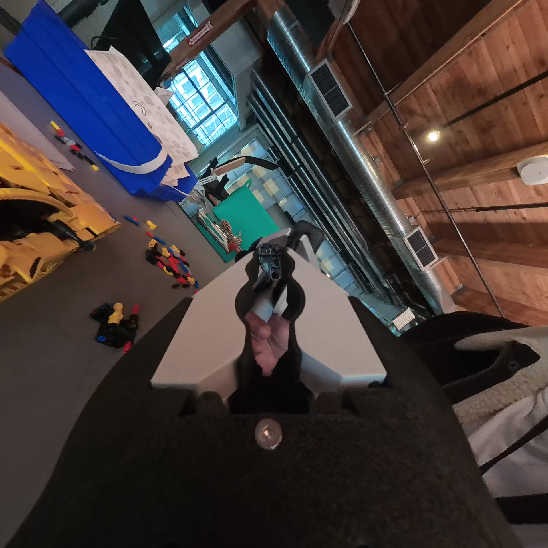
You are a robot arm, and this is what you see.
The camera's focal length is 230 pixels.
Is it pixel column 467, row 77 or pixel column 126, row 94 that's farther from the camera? Pixel column 467, row 77
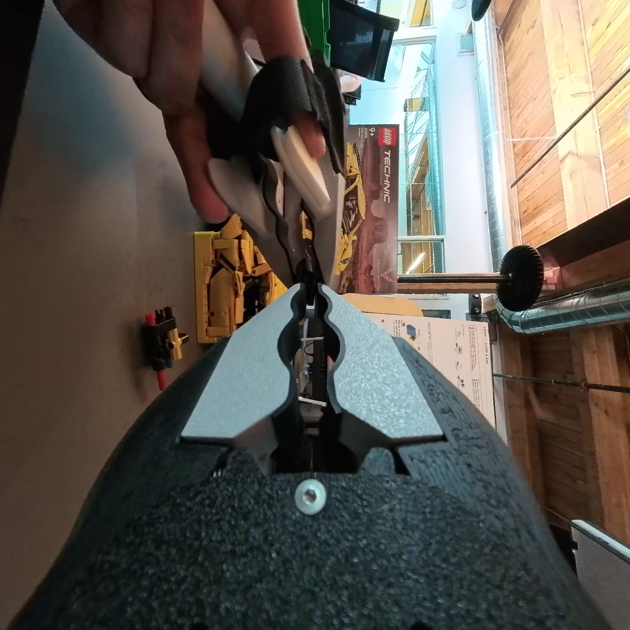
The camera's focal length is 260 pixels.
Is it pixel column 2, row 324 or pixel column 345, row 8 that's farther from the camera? Pixel column 345, row 8
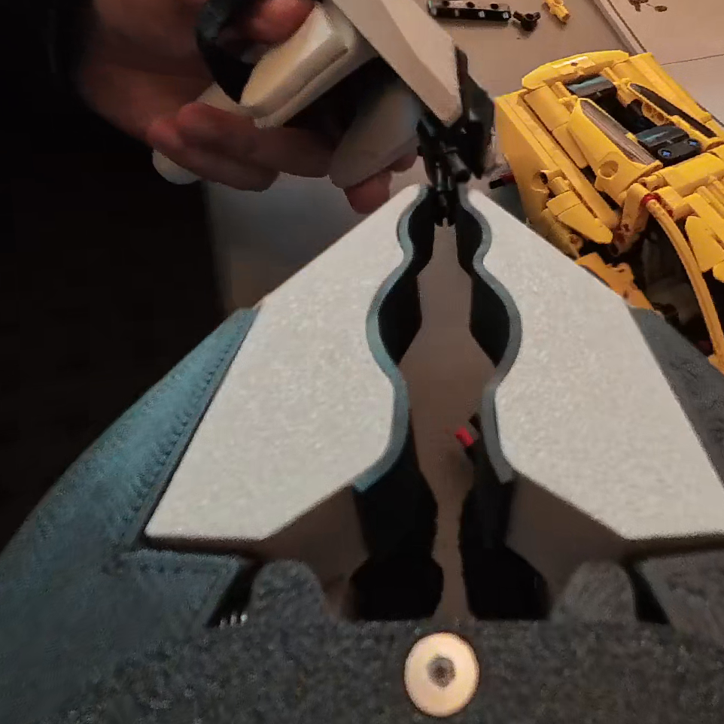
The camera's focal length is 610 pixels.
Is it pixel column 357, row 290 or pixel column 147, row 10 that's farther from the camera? Pixel column 147, row 10
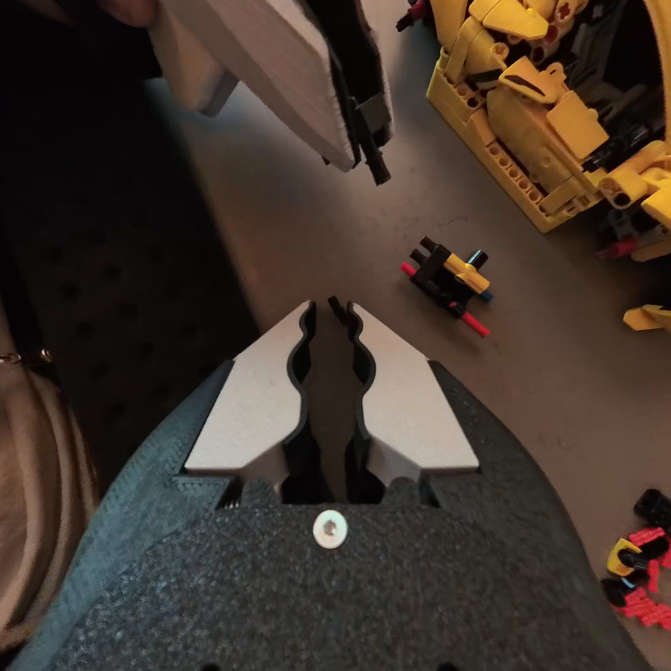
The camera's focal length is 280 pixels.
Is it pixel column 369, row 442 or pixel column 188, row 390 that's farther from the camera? Pixel column 188, row 390
